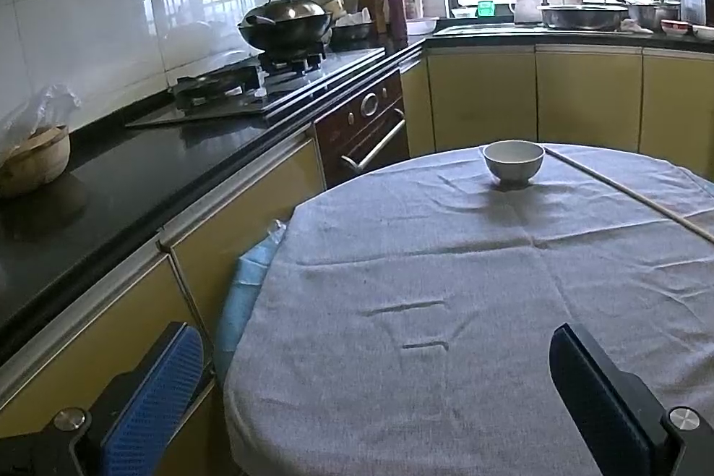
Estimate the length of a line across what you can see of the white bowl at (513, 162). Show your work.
Real size ~ 10.0 cm
Opposite edges: (485, 164), (541, 164)
Size in the image = 541 - 485 = 56 px
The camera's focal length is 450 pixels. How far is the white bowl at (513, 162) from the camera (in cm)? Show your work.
Depth = focal length * real size / size in the image = 450 * 10.0 / 56 = 80.4 cm
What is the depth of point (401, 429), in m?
0.374
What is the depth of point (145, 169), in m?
0.637
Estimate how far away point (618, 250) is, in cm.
55.4
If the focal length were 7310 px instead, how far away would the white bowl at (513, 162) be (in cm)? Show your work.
Depth = focal length * real size / size in the image = 7310 * 10.0 / 56 = 1305.4 cm
